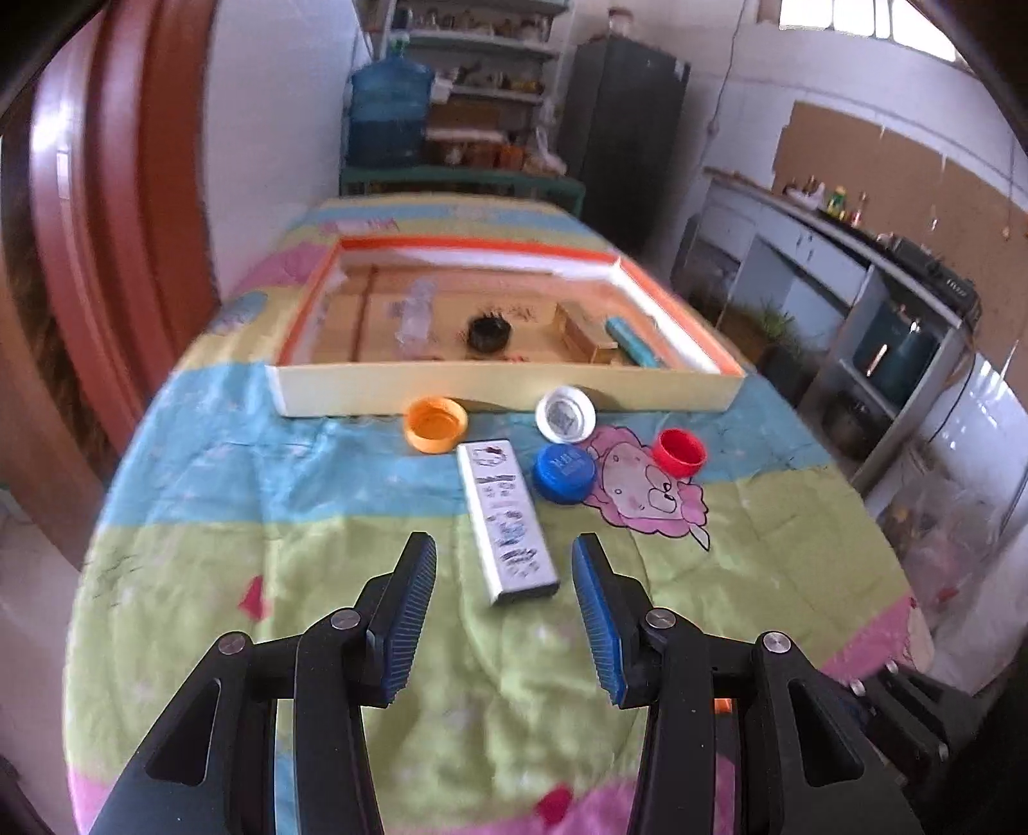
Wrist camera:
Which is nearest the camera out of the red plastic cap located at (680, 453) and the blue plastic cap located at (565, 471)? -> blue plastic cap
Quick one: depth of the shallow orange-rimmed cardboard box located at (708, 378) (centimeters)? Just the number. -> 23.6
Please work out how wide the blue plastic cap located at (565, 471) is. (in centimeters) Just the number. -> 2.9
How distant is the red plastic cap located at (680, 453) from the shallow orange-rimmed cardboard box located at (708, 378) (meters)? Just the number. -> 0.061
